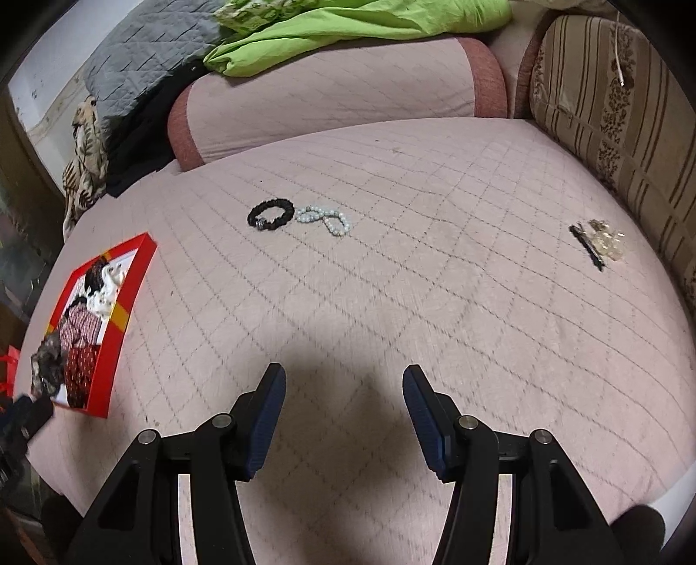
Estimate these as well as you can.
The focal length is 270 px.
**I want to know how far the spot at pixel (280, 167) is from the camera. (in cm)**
about 37.6 cm

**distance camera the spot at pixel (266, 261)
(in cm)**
about 26.6 cm

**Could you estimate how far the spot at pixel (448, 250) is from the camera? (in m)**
about 0.232 m

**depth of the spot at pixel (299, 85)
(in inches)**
about 15.8 in

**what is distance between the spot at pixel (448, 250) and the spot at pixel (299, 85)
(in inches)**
about 18.0 in

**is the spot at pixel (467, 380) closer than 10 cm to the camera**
no

